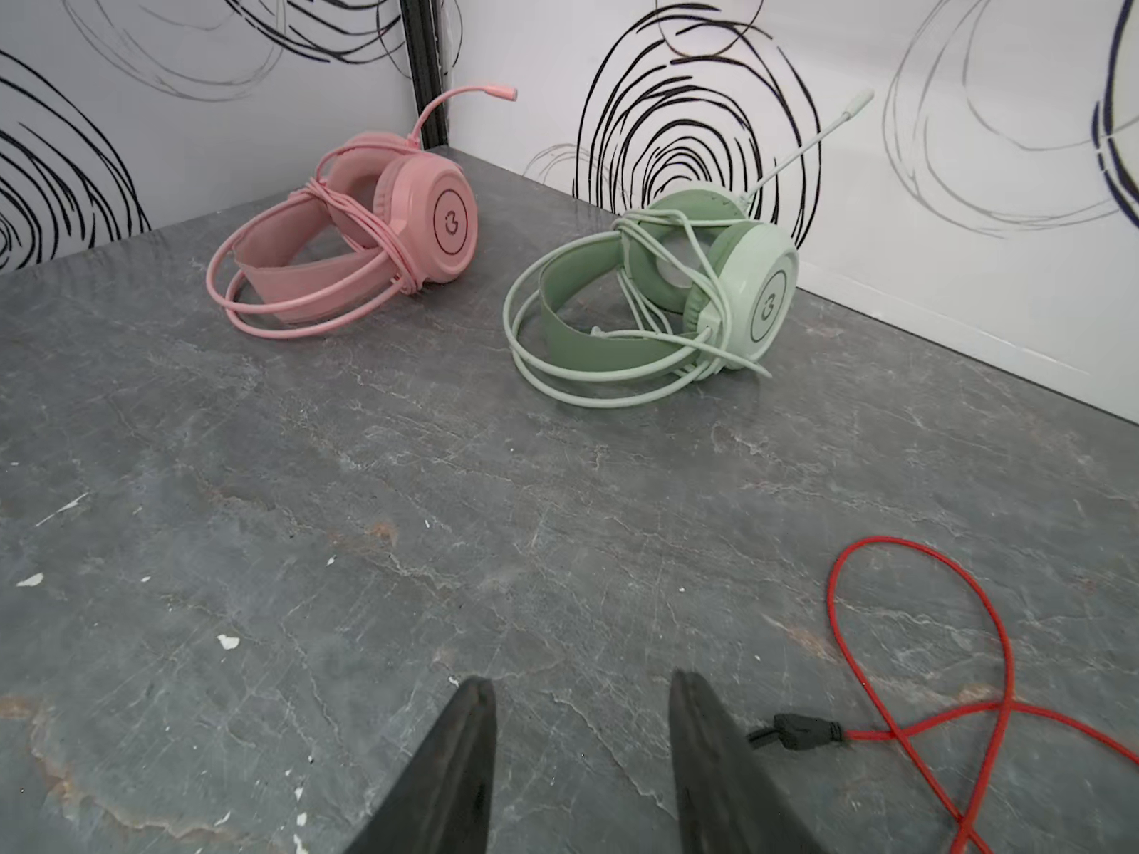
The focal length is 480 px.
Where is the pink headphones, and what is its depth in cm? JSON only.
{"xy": [412, 238], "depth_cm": 39.6}
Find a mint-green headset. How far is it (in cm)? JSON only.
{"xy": [730, 306], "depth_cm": 31.7}
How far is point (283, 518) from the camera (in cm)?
28.0
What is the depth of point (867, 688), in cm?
23.1
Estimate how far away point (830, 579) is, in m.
0.269
